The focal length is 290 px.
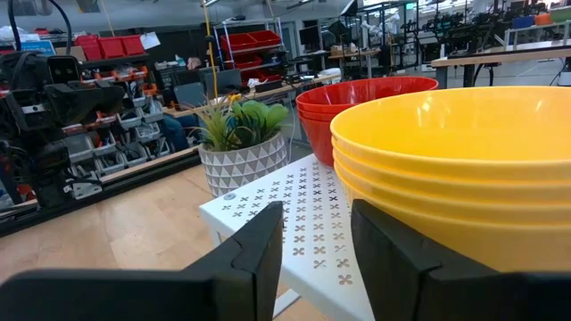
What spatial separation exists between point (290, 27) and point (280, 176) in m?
5.079

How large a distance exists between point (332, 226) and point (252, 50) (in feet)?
15.649

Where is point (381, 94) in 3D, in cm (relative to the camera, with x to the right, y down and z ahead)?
(9.2, -6.6, 28.0)

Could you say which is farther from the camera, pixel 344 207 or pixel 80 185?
pixel 80 185

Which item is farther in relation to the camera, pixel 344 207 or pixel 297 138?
pixel 297 138

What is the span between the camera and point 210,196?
56.0cm

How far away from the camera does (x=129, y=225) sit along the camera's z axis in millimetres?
498

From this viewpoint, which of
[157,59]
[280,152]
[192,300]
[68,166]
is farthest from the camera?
[157,59]

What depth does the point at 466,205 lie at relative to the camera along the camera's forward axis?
79 mm

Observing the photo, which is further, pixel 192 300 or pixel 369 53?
pixel 369 53

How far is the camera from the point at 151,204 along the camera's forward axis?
1.857ft

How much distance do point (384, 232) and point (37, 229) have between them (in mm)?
687

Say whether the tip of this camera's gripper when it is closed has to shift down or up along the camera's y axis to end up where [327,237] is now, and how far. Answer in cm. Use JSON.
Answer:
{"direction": "down", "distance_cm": 2.5}

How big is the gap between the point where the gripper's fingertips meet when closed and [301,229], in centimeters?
7.1

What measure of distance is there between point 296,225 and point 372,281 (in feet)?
0.324

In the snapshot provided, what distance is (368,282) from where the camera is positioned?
0.291 ft

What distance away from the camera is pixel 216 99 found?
2239mm

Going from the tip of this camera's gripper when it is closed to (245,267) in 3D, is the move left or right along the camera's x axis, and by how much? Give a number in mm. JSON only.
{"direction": "left", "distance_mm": 19}

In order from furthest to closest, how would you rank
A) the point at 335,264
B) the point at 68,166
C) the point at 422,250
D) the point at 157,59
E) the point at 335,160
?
the point at 157,59, the point at 68,166, the point at 335,264, the point at 335,160, the point at 422,250

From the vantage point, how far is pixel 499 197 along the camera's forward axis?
0.076 metres

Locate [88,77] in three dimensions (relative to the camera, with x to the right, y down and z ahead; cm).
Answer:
(-128.8, -55.2, 186.5)

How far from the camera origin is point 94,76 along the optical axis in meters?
1.883

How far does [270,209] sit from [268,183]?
0.495ft

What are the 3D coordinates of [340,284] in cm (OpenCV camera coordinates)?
(2.4, 5.6, 13.0)

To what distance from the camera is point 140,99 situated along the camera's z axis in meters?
2.021

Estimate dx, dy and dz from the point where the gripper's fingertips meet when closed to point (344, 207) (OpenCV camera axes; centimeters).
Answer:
(2.8, 1.2, 8.3)
